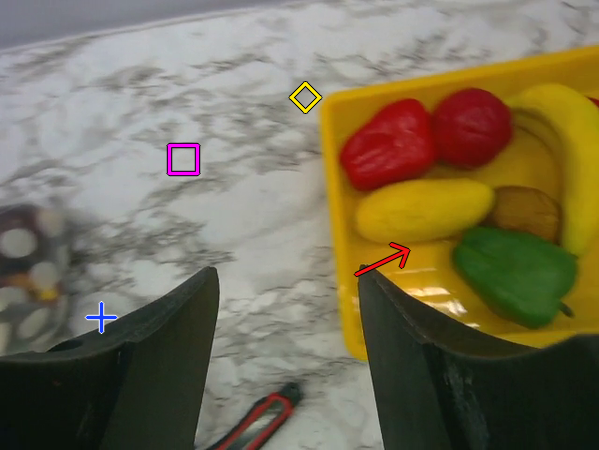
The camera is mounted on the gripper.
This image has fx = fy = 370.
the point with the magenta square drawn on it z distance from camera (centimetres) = 43.0
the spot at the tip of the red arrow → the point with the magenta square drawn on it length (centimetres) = 27.1
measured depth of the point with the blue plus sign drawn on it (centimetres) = 40.3
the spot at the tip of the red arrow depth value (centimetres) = 35.7
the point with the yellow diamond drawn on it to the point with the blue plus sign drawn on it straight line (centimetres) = 33.6
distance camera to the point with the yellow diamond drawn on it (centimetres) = 42.1
